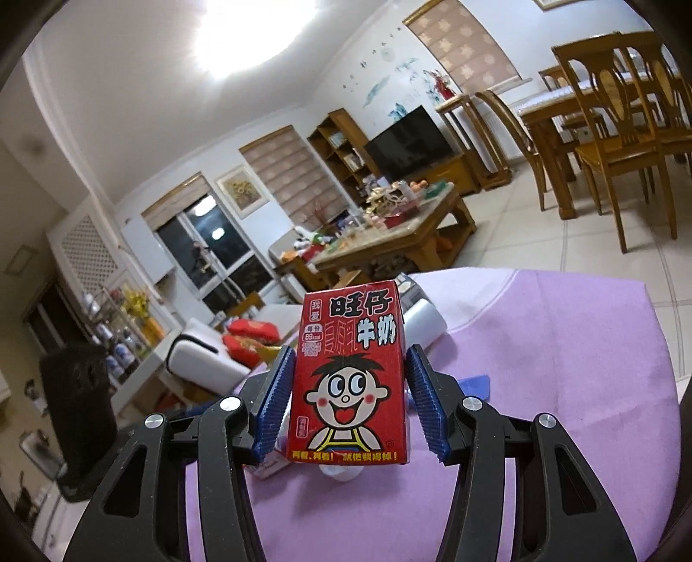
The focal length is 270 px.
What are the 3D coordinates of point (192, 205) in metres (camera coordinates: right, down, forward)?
(-2.126, -1.161, 3.129)

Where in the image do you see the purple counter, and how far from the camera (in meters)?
(562, 368), 0.132 meters

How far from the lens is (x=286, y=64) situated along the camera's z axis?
2456mm

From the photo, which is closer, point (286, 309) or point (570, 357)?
point (570, 357)

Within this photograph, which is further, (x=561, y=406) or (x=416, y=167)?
(x=416, y=167)

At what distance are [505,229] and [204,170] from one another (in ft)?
12.233

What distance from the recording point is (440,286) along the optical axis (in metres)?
0.318

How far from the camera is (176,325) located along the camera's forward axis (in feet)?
6.357

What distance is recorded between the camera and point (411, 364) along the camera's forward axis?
0.104 m

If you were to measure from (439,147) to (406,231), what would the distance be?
6.238 feet

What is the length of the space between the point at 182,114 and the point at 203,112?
0.351m

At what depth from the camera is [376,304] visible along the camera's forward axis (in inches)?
4.72

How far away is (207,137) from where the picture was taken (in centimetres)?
298.7

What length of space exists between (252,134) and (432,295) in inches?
169.63

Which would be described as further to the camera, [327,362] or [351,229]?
[351,229]

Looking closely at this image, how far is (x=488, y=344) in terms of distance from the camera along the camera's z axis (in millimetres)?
200

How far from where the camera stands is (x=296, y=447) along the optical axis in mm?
89

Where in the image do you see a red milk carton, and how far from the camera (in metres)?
[350,381], 0.102 metres

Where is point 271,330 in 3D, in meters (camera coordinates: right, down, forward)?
(-0.510, 0.270, 1.749)
